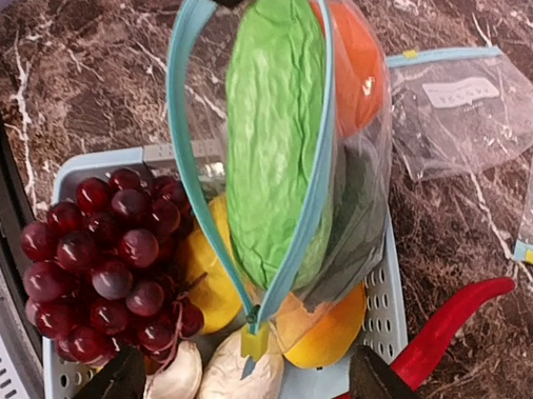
The light blue zipper located at (x=453, y=53) is positioned to the gripper's right.
From the hand camera's perspective, the light blue zipper located at (x=453, y=53) is offset from the gripper centerline by 7.2 centimeters up.
The remaining forward travel before the fingers are even with the light blue zipper located at (x=453, y=53) is 29.3 centimeters.
